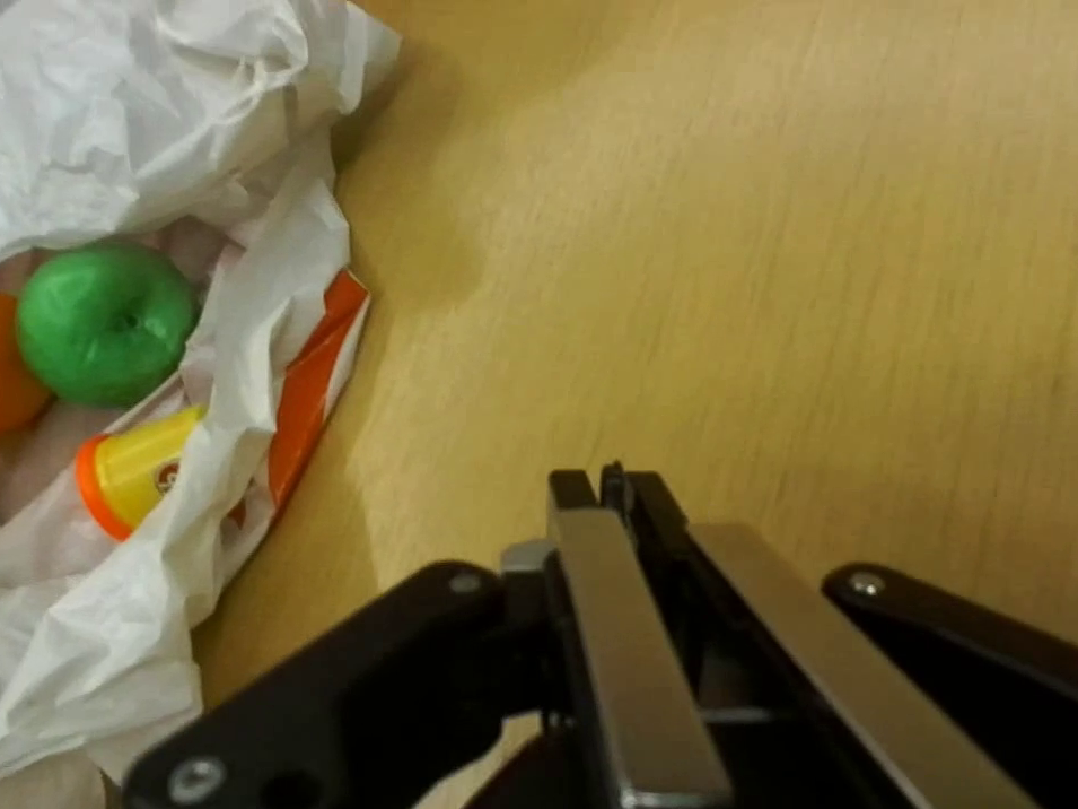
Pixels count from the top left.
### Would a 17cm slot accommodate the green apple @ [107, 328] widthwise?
Yes.

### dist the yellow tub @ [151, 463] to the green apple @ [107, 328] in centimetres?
6.9cm.

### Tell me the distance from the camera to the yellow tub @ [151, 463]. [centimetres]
34.9cm.

